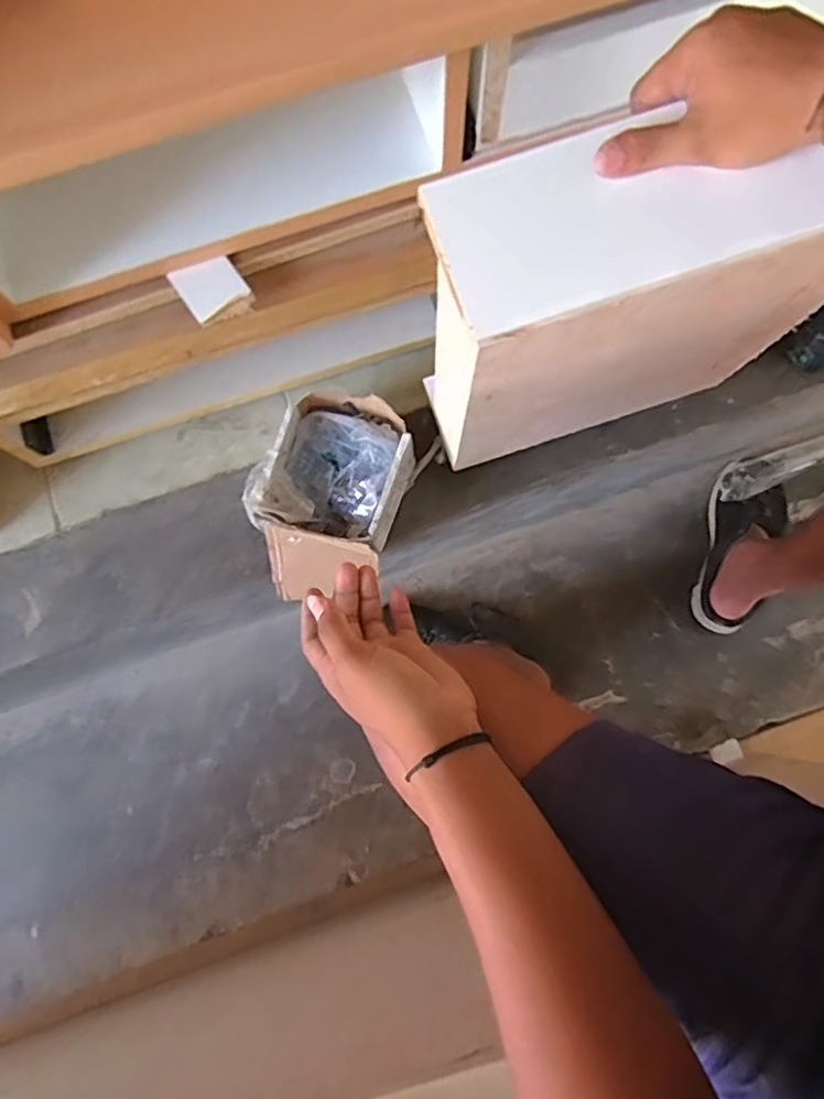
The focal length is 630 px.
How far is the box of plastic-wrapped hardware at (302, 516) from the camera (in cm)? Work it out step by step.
Edges: (328, 396), (328, 594)
Physical size ≈ 21.4 cm
Size in the image = 594 - 396 = 198 px
Depth = focal length * physical size / size in the image = 630 * 21.4 / 198 = 68.1 cm
